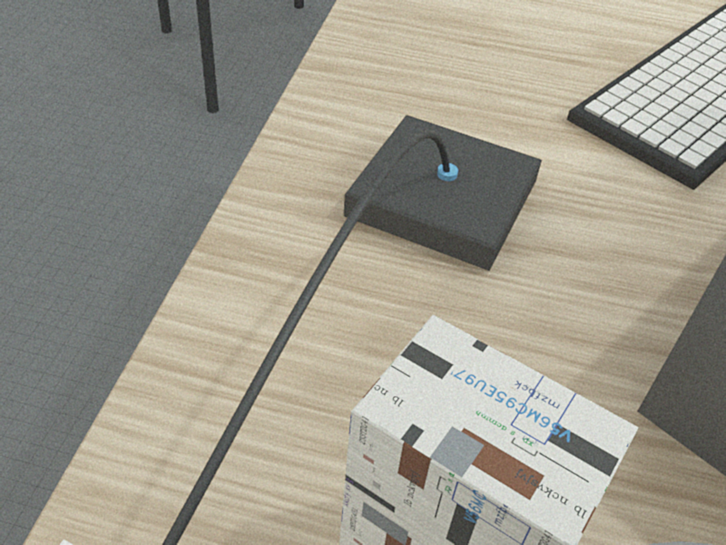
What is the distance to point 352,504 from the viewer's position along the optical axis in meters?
0.37

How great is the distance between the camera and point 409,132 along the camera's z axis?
0.65m

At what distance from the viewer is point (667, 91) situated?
0.74m

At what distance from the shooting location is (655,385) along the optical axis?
487mm

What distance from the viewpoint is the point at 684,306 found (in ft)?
1.89

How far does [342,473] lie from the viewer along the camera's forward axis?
1.536 feet

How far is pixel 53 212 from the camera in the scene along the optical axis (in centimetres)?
161.5

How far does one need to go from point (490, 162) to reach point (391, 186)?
0.288 ft

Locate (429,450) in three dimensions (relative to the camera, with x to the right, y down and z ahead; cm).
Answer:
(2.6, 6.8, 30.4)

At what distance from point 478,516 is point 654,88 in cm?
55.8

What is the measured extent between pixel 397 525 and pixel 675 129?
1.619 ft

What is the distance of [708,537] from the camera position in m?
0.45

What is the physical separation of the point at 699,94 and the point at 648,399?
0.37 m

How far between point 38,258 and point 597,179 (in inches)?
46.84

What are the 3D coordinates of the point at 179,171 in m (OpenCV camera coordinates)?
(-0.400, -0.220, 1.725)

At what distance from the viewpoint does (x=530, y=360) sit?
53.4cm

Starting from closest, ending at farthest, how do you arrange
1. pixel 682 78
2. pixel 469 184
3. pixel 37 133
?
pixel 469 184
pixel 682 78
pixel 37 133

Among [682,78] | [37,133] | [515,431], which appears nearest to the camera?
[515,431]

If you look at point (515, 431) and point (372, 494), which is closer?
point (515, 431)

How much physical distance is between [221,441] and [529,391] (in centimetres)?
13.0

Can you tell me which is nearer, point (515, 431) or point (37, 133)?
point (515, 431)

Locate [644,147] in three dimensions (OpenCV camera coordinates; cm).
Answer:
(24.2, -10.7, 68.0)

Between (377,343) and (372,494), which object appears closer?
(372,494)
